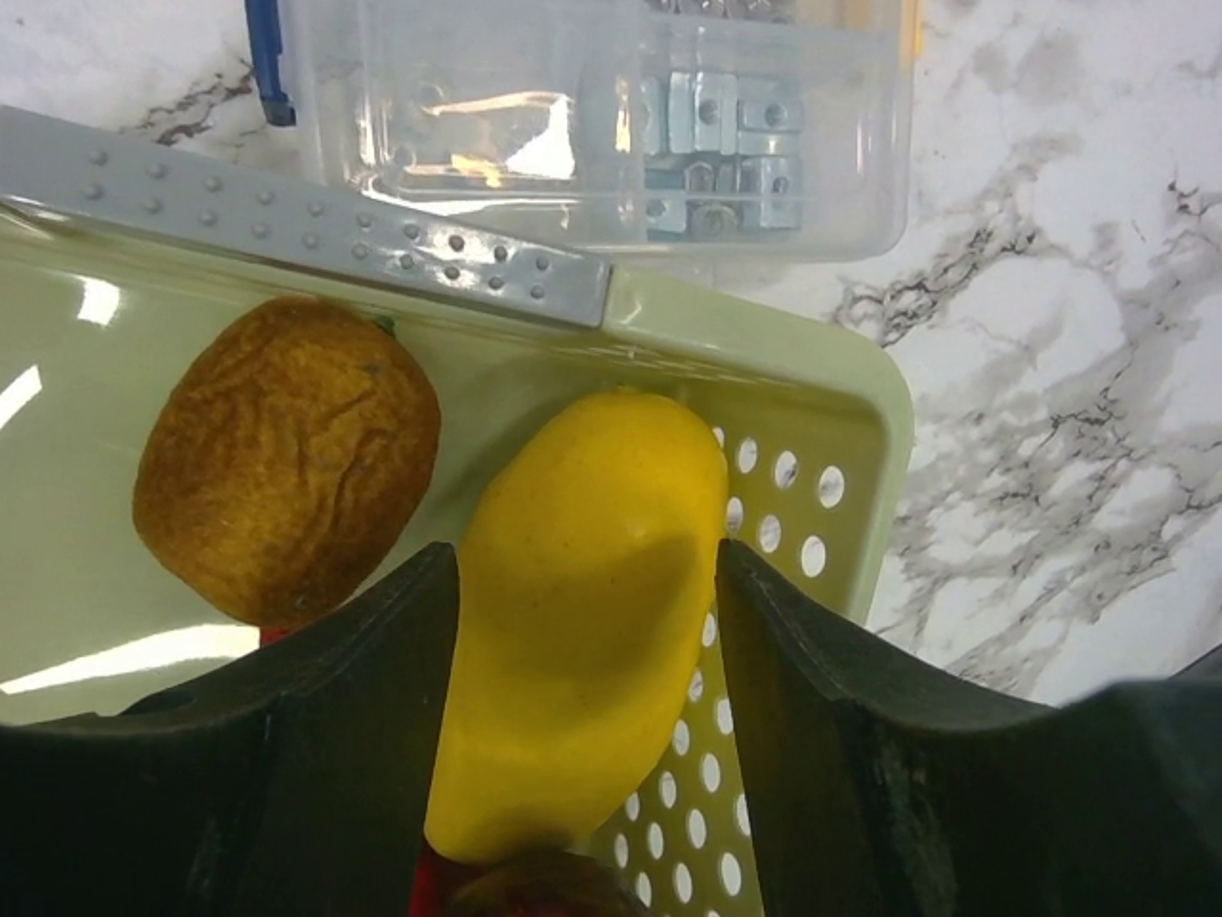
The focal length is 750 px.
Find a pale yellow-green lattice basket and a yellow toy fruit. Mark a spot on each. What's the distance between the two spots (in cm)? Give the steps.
Pale yellow-green lattice basket: pixel (841, 411), depth ≈ 14.6 cm
Yellow toy fruit: pixel (573, 648), depth ≈ 15.7 cm
Gap across the image ≈ 7.2 cm
Depth gap = 15.7 - 14.6 = 1.1 cm
Straight-line distance = √(gap across the image² + depth gap²) = √(7.2² + 1.1²) = 7.3 cm
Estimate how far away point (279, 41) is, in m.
0.132
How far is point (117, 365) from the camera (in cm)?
16.6
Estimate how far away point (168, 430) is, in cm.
13.8
